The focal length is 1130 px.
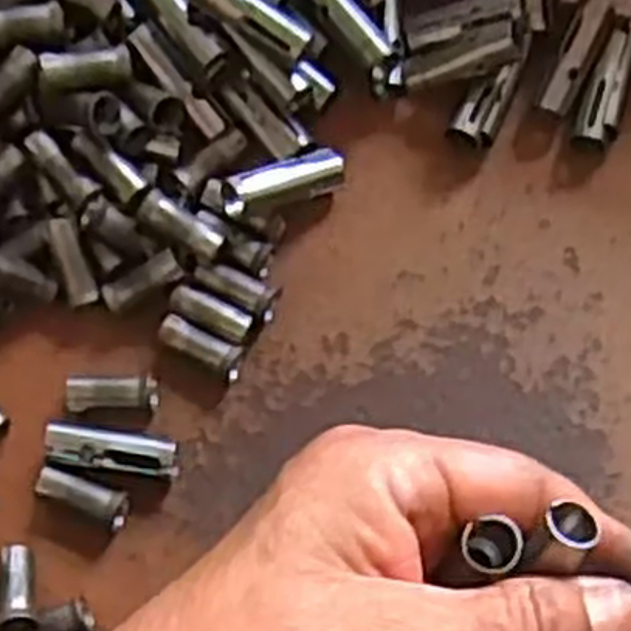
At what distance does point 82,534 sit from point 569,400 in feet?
0.486

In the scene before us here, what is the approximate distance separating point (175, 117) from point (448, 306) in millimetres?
97

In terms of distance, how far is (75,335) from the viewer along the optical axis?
345mm

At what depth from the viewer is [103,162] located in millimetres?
339

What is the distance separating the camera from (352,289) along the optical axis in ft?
1.139

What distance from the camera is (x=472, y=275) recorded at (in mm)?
346

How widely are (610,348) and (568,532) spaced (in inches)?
4.75

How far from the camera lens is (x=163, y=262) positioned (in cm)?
33.6

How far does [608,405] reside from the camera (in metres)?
0.334

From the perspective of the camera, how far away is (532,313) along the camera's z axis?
13.47 inches

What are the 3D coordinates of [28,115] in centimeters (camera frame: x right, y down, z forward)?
(-8.1, -5.6, 34.1)

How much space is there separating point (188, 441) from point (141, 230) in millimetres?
62

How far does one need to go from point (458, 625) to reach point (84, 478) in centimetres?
15.0

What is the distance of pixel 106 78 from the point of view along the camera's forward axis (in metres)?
0.337

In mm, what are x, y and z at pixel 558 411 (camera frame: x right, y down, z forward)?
(73, 29, 335)

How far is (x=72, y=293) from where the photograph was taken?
33.9 cm

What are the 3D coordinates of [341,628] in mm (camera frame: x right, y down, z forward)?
(5, 58, 206)
